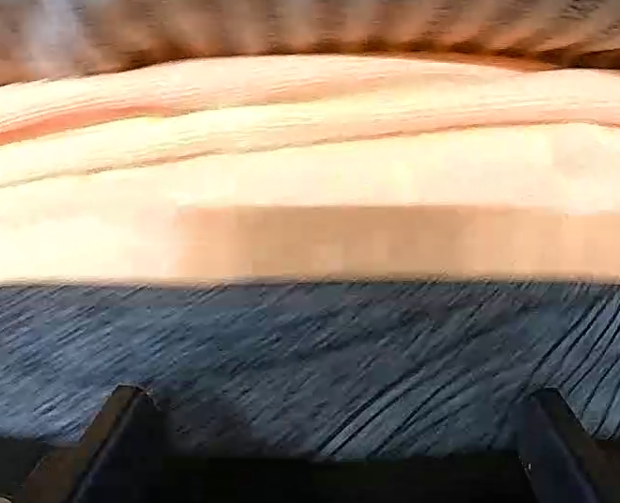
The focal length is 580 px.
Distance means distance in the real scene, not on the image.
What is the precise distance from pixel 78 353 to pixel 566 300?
0.384ft

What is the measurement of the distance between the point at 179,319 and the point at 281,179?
41 millimetres

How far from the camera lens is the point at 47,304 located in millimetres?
136

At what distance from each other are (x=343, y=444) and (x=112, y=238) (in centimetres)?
7.3

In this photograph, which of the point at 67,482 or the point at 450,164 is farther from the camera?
the point at 450,164

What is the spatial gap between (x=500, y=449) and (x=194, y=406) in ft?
0.23

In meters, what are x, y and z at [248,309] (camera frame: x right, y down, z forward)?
(-0.014, 0.014, 0.134)

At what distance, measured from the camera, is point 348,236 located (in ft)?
0.44

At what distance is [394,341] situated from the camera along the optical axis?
0.422 feet

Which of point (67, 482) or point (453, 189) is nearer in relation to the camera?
point (67, 482)

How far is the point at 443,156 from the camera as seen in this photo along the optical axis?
13.1 centimetres

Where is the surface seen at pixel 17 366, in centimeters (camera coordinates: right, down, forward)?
(-7.4, 2.9, 13.2)

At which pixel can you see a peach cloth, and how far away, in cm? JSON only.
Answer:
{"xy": [327, 182], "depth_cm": 13.3}

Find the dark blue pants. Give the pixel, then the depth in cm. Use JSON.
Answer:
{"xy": [310, 352], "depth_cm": 13.1}

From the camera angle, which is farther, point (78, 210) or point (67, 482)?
point (78, 210)

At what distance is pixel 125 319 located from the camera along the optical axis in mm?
135

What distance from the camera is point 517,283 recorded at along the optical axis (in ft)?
0.42

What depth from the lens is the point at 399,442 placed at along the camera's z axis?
4.84 inches

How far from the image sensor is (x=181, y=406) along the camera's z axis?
5.06 inches
